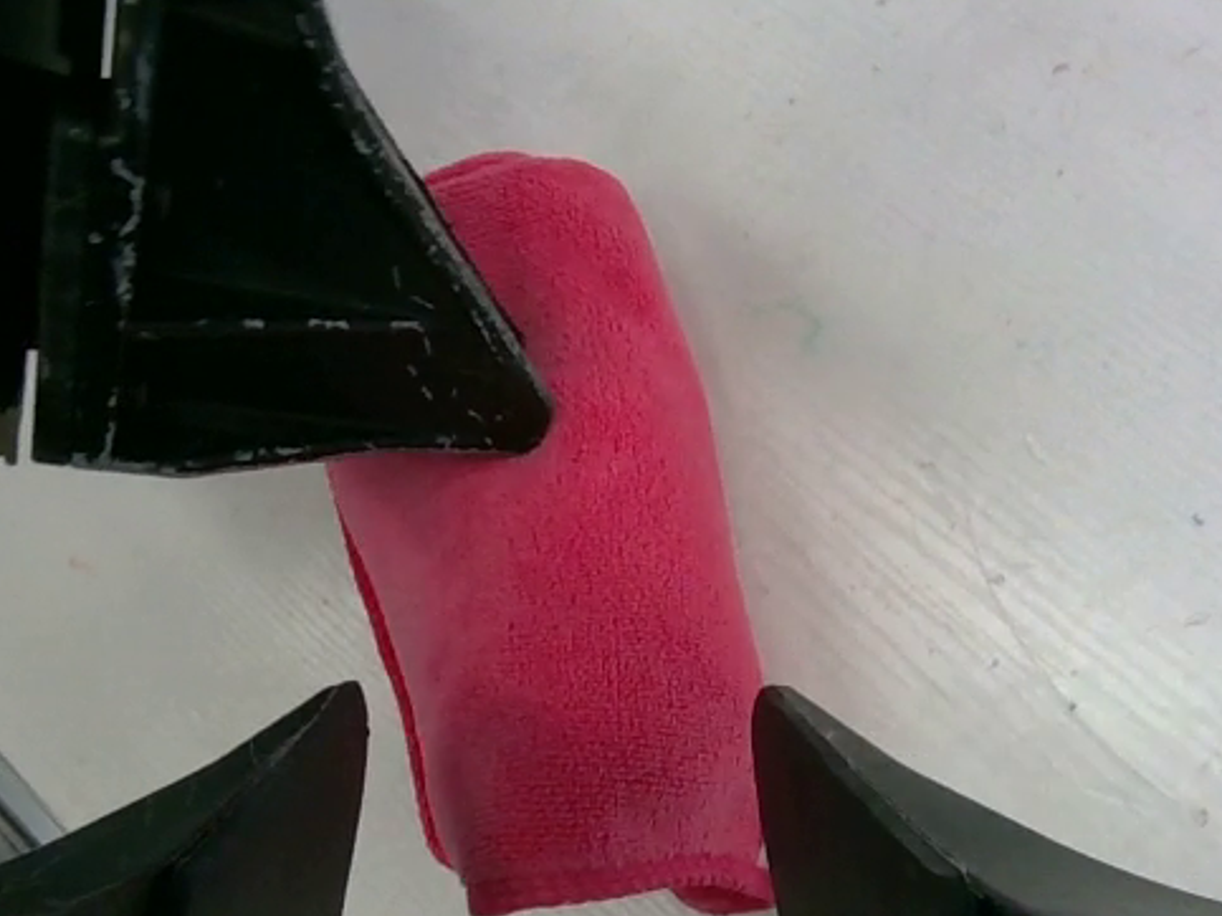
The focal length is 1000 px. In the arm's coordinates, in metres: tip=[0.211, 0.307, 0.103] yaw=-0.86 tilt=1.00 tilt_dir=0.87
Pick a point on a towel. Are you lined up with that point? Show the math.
Towel: pixel (555, 598)
Where the gripper would land if it went straight down: (589, 707)
Error right in the picture ≈ -0.007 m
Error up in the picture ≈ 0.019 m
Picture right, in the arm's axes = (cos(yaw), sin(yaw)) = (cos(-0.86), sin(-0.86)) = (0.652, -0.758)
Picture up, in the arm's axes = (-sin(yaw), cos(yaw)) = (0.758, 0.652)
Move = error right × picture right + error up × picture up = -0.007 × (0.652, -0.758) + 0.019 × (0.758, 0.652) = (0.010, 0.018) m
Goal = tip + move = (0.211, 0.307) + (0.010, 0.018) = (0.221, 0.325) m
Distance to move = √(0.010² + 0.018²) = 0.021 m
Lined up (within 0.02 m)? 0.021 ≥ 0.02, so no
